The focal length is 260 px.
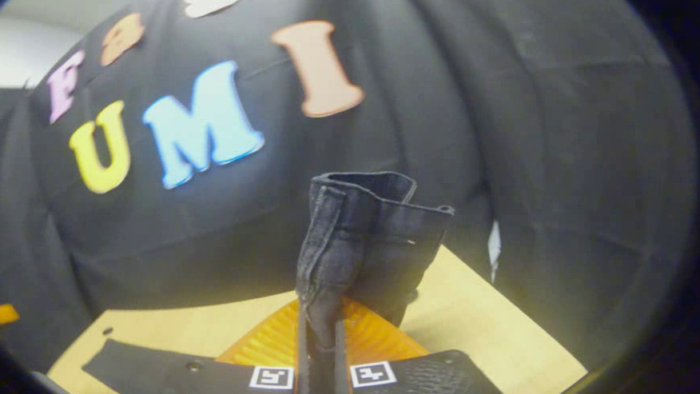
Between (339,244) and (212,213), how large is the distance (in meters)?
0.588

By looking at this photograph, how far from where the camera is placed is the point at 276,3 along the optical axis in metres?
0.517

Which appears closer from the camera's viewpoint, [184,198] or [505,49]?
[505,49]

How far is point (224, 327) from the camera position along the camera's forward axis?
17.10 inches

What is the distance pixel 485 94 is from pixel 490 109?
46 millimetres

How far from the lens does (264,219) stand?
612 mm

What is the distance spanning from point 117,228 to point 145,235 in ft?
0.465

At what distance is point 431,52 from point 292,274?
80.0 centimetres

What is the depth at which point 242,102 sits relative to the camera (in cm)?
55.4

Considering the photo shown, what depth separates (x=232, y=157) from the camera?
1.873 feet

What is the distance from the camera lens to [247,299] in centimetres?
64.7

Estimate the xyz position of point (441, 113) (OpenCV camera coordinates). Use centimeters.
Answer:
(25.5, -24.8, 62.0)

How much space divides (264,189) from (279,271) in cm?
25.7

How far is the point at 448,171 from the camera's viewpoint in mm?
658

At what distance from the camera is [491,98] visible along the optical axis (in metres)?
0.524

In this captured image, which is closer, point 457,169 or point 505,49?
point 505,49

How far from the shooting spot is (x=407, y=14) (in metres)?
0.540

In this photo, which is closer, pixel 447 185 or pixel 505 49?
pixel 505 49

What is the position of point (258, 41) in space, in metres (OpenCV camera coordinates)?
(-0.236, -0.484, 0.532)

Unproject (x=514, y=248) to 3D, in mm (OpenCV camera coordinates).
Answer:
(495, 180, 625)

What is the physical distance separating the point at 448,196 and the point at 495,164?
171 mm
